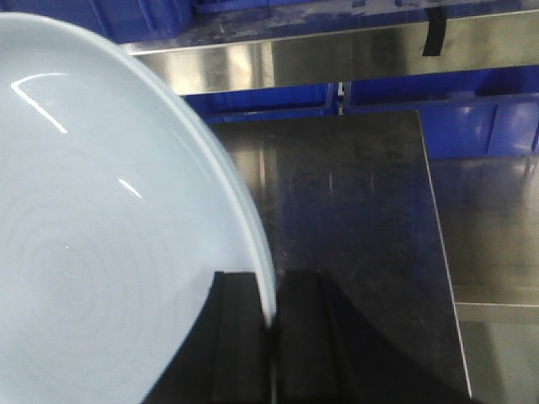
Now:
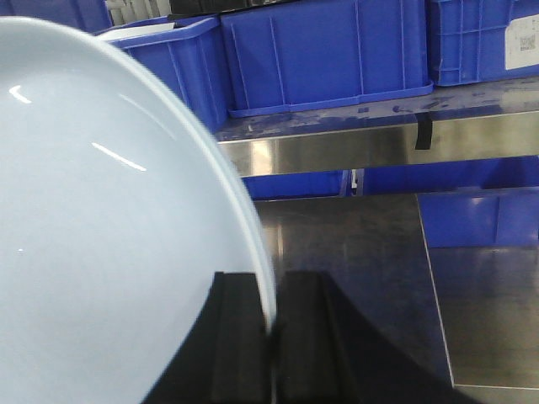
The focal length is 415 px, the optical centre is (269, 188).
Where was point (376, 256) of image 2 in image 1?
[371, 189]
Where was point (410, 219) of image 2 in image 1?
[411, 142]
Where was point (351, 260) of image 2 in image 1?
[343, 194]
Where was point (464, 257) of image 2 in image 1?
[453, 170]
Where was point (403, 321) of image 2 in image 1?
[404, 271]
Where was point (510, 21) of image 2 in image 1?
out of view
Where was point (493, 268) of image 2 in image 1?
[483, 180]
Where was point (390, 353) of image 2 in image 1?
on the gripper
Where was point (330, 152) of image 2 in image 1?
[319, 61]
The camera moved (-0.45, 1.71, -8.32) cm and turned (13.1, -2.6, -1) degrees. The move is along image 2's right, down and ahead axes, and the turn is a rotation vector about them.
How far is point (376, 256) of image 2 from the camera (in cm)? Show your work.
In image 1: (371, 189)
Lens distortion: small
With the camera's turn undone = (371, 189) rotated by (-13.1, 2.6, 1) degrees = (394, 288)
Parallax in y = 288 - 256 = 32 px
Pixels from centre = 288 - 188 = 100 px
Depth = (focal length * move down - pixels from centre * move ahead) / parallax = (415 * 1.71 - 100 * (-8.32)) / 32 = (709.65 - (-832)) / 32 = 1541.65 / 32 = 48.2 cm
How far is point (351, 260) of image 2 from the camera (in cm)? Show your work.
In image 1: (343, 194)
Lens distortion: small
With the camera's turn undone = (343, 194) rotated by (-13.1, 2.6, 1) degrees = (364, 293)
Parallax in y = 293 - 260 = 33 px
Pixels from centre = 293 - 188 = 105 px
Depth = (focal length * move down - pixels from centre * move ahead) / parallax = (415 * 1.71 - 105 * (-8.32)) / 33 = (709.65 - (-873.6)) / 33 = 1583.25 / 33 = 48.0 cm
